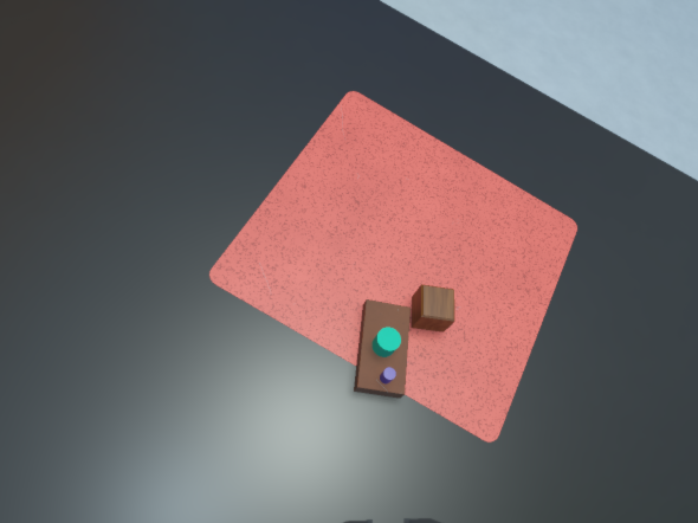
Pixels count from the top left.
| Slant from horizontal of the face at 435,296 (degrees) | 0 |
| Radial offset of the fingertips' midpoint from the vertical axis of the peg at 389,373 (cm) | 14.5 |
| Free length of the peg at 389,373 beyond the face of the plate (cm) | 1.2 |
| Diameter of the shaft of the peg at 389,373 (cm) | 1.0 |
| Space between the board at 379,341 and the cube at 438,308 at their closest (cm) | 0.4 |
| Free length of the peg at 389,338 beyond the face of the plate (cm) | 1.7 |
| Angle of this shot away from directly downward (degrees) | 29 |
